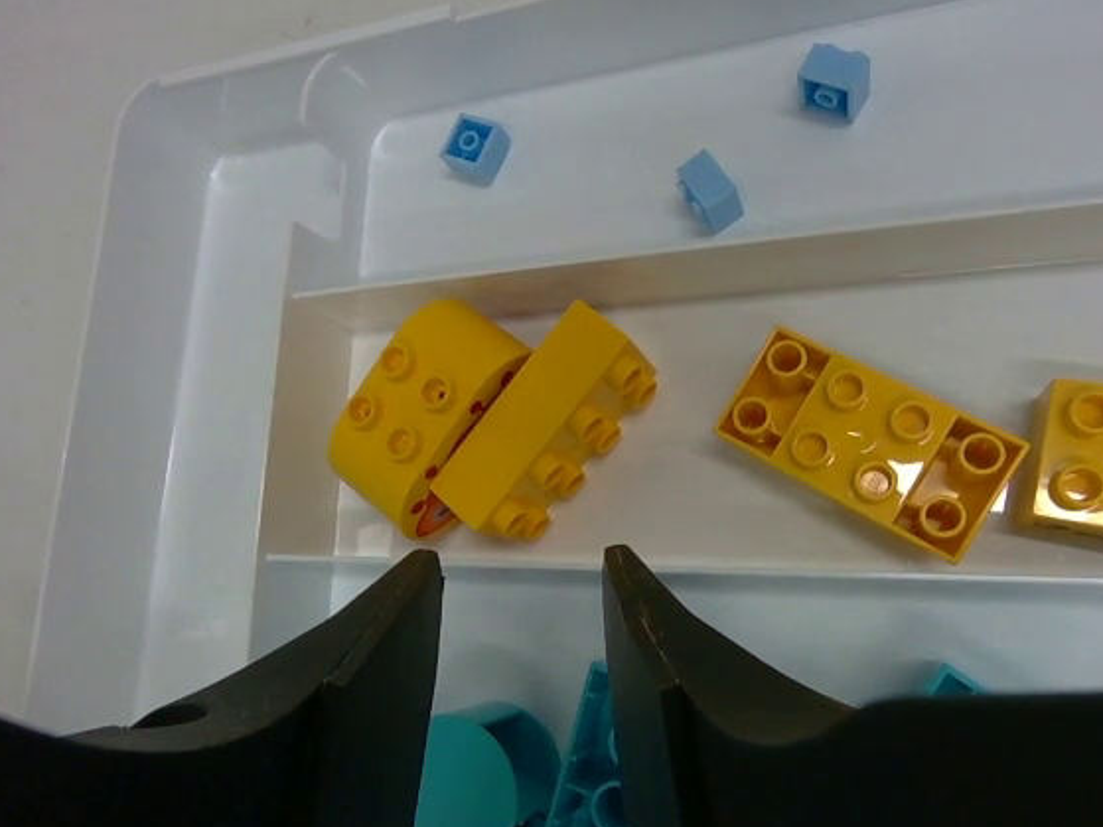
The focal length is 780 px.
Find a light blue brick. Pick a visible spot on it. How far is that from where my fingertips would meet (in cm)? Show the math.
Where the fingertips would meet: at (521, 564), depth ≈ 14.9 cm
Light blue brick: at (709, 190), depth ≈ 21.0 cm
Forward = object depth - fingertip depth = 21.0 - 14.9 = 6.1 cm
Right of the fingertips ≈ 4.9 cm
Down from the fingertips ≈ -9.3 cm
Distance = sqrt(forward^2 + right^2 + down^2) = sqrt(6.1^2 + 4.9^2 + (-9.3)^2) = 12.2 cm
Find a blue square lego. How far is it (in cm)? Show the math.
Position in the image: (831, 74)
Edge pixels: (801, 72), (869, 90)
Apparent span = sqrt((869 - 801)^2 + (90 - 72)^2) = 70 px
Actual span ≈ 1.9 cm
Distance from the camera = focal length * actual span / apparent span = 780 * 1.9 / 70 = 21.2 cm
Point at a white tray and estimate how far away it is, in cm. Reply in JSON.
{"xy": [971, 239], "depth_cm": 18.1}
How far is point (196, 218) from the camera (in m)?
0.302
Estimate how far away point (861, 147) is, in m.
0.213
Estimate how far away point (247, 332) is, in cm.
28.8
